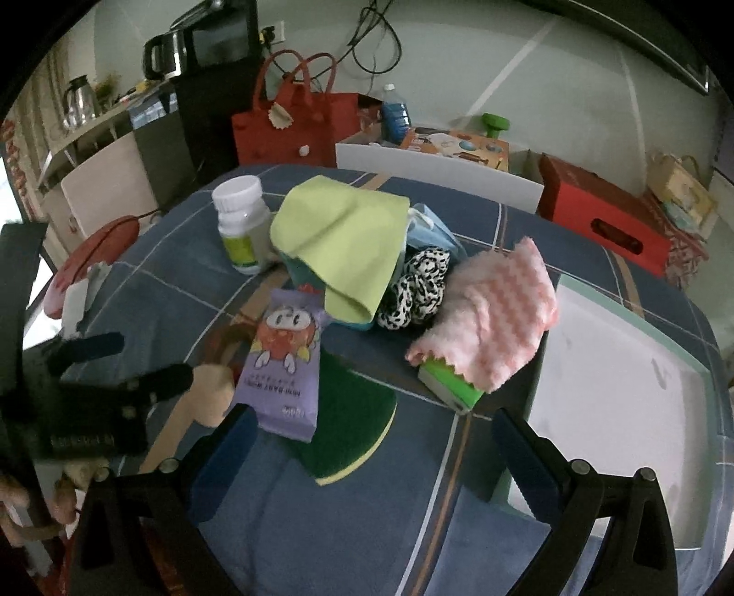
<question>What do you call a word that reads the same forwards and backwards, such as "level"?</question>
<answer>A word that reads the same in both directions is called a palindrome.</answer>
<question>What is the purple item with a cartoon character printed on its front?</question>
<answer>A snack packet</answer>
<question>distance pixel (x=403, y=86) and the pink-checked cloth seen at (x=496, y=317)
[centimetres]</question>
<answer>The vector from pixel (x=403, y=86) to the pink-checked cloth seen at (x=496, y=317) has a length of 72.5 cm.</answer>
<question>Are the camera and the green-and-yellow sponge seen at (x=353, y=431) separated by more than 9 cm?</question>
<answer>Yes</answer>
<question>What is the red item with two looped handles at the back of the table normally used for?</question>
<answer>It is normally used for carrying personal belongings.</answer>
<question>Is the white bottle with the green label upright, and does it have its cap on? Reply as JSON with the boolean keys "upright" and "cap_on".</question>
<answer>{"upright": true, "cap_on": true}</answer>
